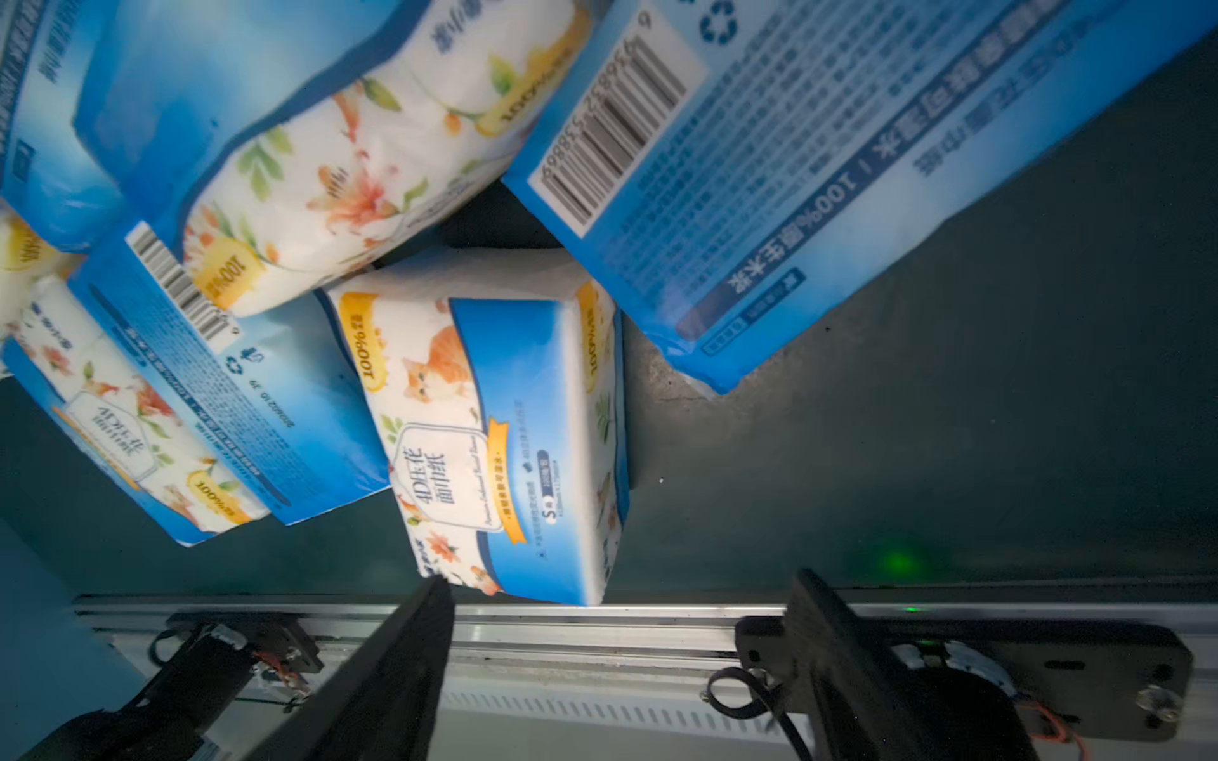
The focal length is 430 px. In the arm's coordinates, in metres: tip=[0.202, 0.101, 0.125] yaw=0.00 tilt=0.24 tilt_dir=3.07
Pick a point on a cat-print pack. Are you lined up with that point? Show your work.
Cat-print pack: pixel (501, 427)
Going straight down, the gripper lands at: (669, 370)
Offset right in the image ≈ -0.051 m
Offset up in the image ≈ 0.005 m, after correcting for the viewing angle (in raw pixels, the point is below the landing spot)
Image right, in the arm's axes = (cos(yaw), sin(yaw)) = (cos(0.00), sin(0.00)) = (1.000, 0.000)
Image up, in the arm's axes = (-sin(yaw), cos(yaw)) = (0.000, 1.000)
Move = offset right · image right + offset up · image up = -0.051 · (1.000, 0.000) + 0.005 · (0.000, 1.000) = (-0.051, 0.005) m
New position = tip + move = (0.202, 0.101) + (-0.051, 0.005) = (0.151, 0.106) m
Distance to move = √((-0.051)² + 0.005²) = 0.051 m
Lined up (within 0.02 m)? 0.051 ≥ 0.02, so no
